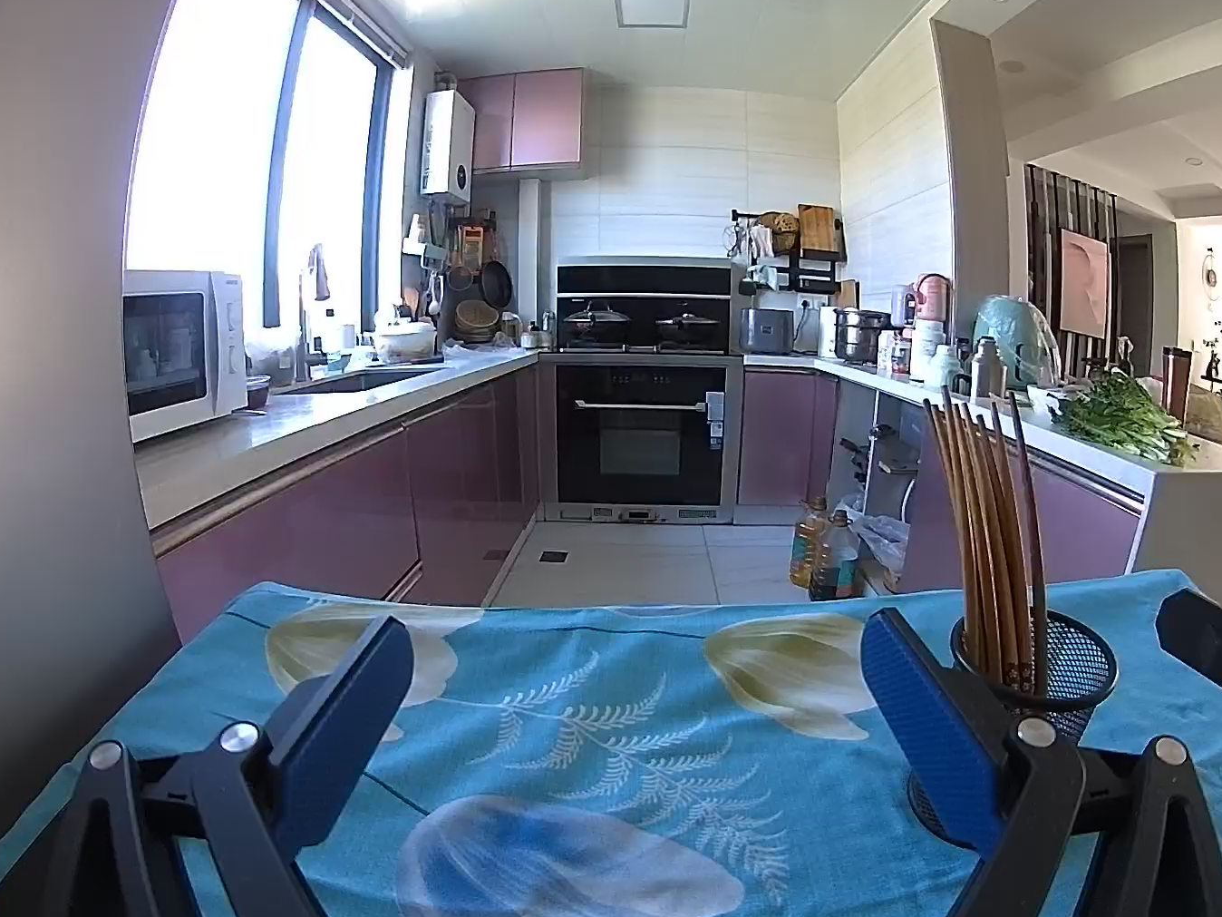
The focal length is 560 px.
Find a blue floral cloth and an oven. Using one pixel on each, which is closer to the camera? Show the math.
Blue floral cloth: pixel (622, 829), depth: about 22.2 cm
Oven: pixel (647, 428), depth: about 250.0 cm
Depths: 22.2 < 250.0
Closer: blue floral cloth
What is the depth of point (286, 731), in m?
0.066
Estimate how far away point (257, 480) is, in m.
0.605
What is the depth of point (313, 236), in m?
1.692
